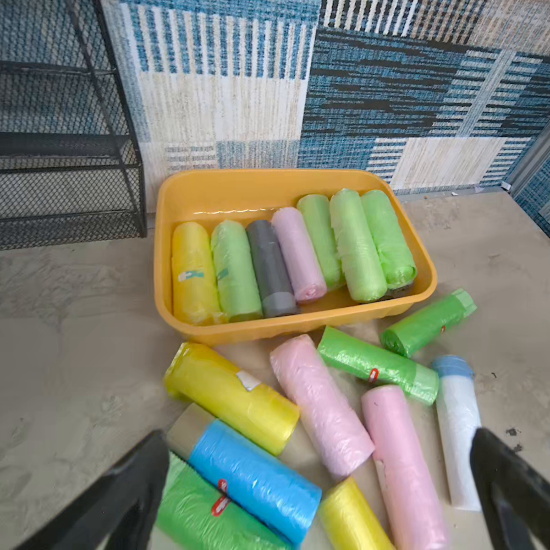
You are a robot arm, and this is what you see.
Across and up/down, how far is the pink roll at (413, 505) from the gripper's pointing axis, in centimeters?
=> 8.4 right / 21.9 down
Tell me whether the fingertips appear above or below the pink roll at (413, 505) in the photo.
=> above
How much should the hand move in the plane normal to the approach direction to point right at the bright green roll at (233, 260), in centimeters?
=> 10.9 left / 7.8 down
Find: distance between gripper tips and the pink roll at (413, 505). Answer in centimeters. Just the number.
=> 25.3
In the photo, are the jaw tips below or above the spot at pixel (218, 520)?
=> above
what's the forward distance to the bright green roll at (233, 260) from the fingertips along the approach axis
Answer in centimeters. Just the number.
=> 28.3
